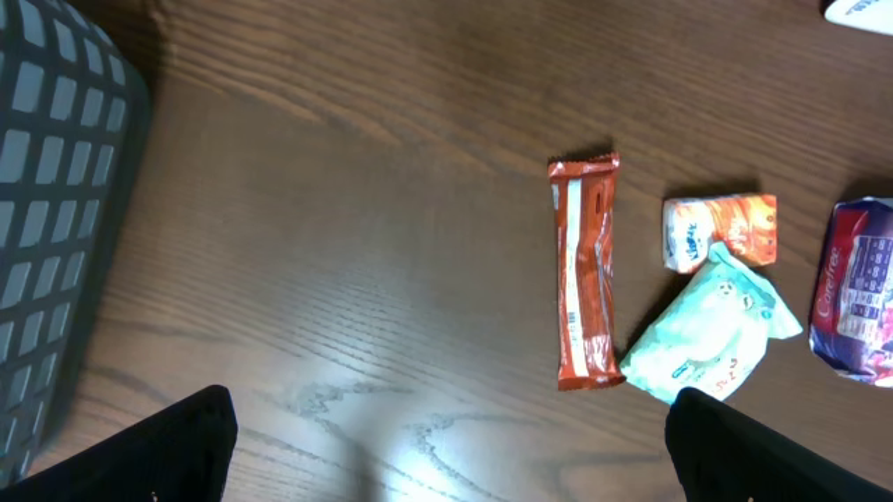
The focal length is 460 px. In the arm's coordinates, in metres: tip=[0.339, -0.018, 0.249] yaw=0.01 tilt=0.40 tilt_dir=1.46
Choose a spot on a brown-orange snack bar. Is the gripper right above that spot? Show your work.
Brown-orange snack bar: at (583, 180)
Spot straight below the gripper: (430, 274)
Gap right in the image ≈ 0.113 m
Gap up in the image ≈ 0.073 m
Image right, in the arm's axes = (cos(yaw), sin(yaw)) = (cos(0.01), sin(0.01)) = (1.000, 0.010)
Image up, in the arm's axes = (-sin(yaw), cos(yaw)) = (-0.010, 1.000)
Move = gap right × image right + gap up × image up = 0.113 × (1.000, 0.010) + 0.073 × (-0.010, 1.000) = (0.112, 0.074) m
New position = tip + move = (0.339, -0.018) + (0.112, 0.074) = (0.451, 0.056) m
Length of the move = √(0.112² + 0.074²) = 0.134 m
Lined up (within 0.02 m)? 0.134 ≥ 0.02, so no
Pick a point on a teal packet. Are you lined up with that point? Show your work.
Teal packet: at (699, 350)
Spot straight below the gripper: (430, 274)
Gap right in the image ≈ 0.195 m
Gap up in the image ≈ -0.050 m
Image right, in the arm's axes = (cos(yaw), sin(yaw)) = (cos(0.01), sin(0.01)) = (1.000, 0.010)
Image up, in the arm's axes = (-sin(yaw), cos(yaw)) = (-0.010, 1.000)
Move = gap right × image right + gap up × image up = 0.195 × (1.000, 0.010) + (-0.050) × (-0.010, 1.000) = (0.196, -0.048) m
New position = tip + move = (0.339, -0.018) + (0.196, -0.048) = (0.535, -0.066) m
Length of the move = √(0.196² + (-0.048)²) = 0.202 m
Lined up (within 0.02 m)? 0.202 ≥ 0.02, so no
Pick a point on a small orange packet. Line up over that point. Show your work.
Small orange packet: at (733, 221)
Spot straight below the gripper: (430, 274)
Gap right in the image ≈ 0.218 m
Gap up in the image ≈ 0.045 m
Image right, in the arm's axes = (cos(yaw), sin(yaw)) = (cos(0.01), sin(0.01)) = (1.000, 0.010)
Image up, in the arm's axes = (-sin(yaw), cos(yaw)) = (-0.010, 1.000)
Move = gap right × image right + gap up × image up = 0.218 × (1.000, 0.010) + 0.045 × (-0.010, 1.000) = (0.218, 0.047) m
New position = tip + move = (0.339, -0.018) + (0.218, 0.047) = (0.557, 0.029) m
Length of the move = √(0.218² + 0.047²) = 0.223 m
Lined up already (within 0.02 m)? 0.223 ≥ 0.02, so no
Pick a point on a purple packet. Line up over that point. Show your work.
Purple packet: at (851, 328)
Spot straight below the gripper: (430, 274)
Gap right in the image ≈ 0.300 m
Gap up in the image ≈ -0.031 m
Image right, in the arm's axes = (cos(yaw), sin(yaw)) = (cos(0.01), sin(0.01)) = (1.000, 0.010)
Image up, in the arm's axes = (-sin(yaw), cos(yaw)) = (-0.010, 1.000)
Move = gap right × image right + gap up × image up = 0.300 × (1.000, 0.010) + (-0.031) × (-0.010, 1.000) = (0.300, -0.028) m
New position = tip + move = (0.339, -0.018) + (0.300, -0.028) = (0.639, -0.046) m
Length of the move = √(0.300² + (-0.028)²) = 0.301 m
Lined up already (within 0.02 m)? 0.301 ≥ 0.02, so no
